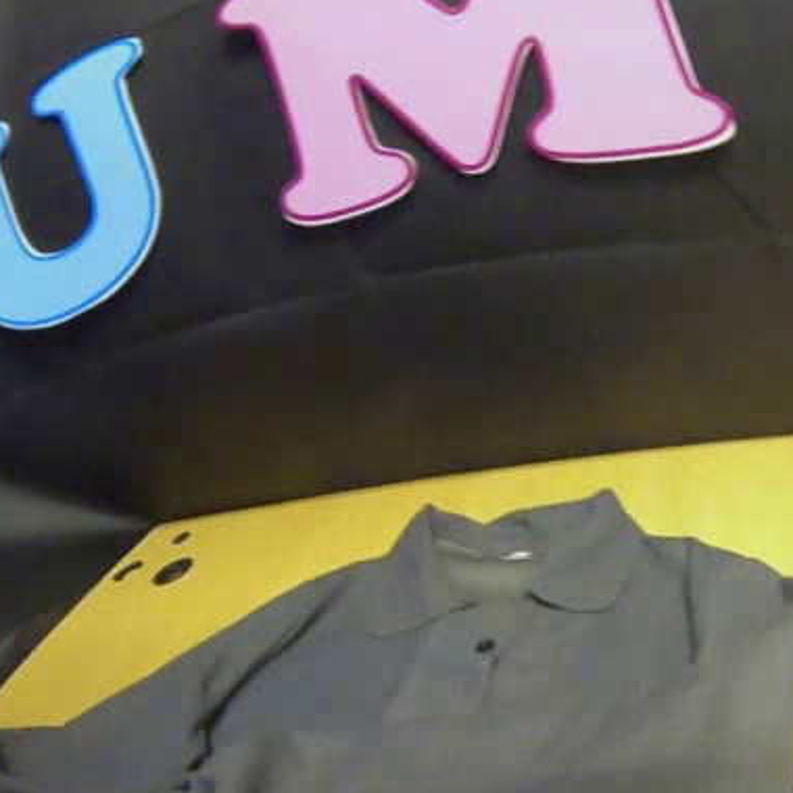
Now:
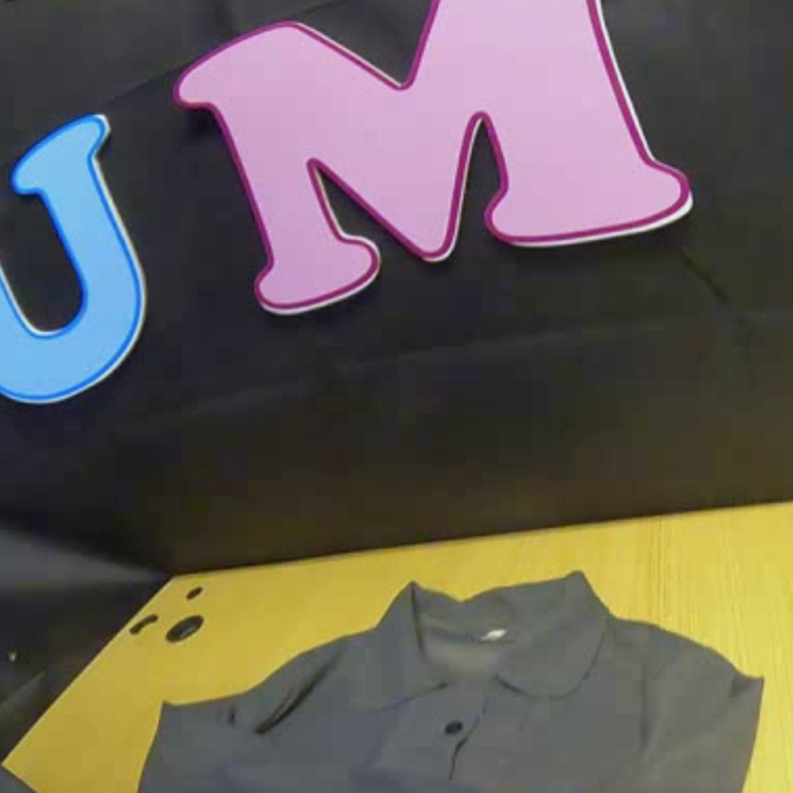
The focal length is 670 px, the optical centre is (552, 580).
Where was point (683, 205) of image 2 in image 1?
[725, 131]
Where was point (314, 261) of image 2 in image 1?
[346, 173]
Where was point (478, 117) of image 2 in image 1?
[529, 42]
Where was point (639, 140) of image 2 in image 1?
[685, 71]
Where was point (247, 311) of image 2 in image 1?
[268, 225]
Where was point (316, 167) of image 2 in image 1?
[358, 83]
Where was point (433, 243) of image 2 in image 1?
[472, 156]
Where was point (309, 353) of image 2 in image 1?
[330, 268]
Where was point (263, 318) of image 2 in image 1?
[285, 232]
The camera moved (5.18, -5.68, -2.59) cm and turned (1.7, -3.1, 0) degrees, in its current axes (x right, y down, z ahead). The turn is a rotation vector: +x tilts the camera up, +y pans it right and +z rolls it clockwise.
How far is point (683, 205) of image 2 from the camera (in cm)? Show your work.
In image 1: (725, 131)
Lens distortion: too large to triangulate
Depth by eye ≈ 41.2 cm
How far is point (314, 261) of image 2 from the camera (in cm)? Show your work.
In image 1: (346, 173)
Lens distortion: too large to triangulate
Depth by eye ≈ 45.3 cm
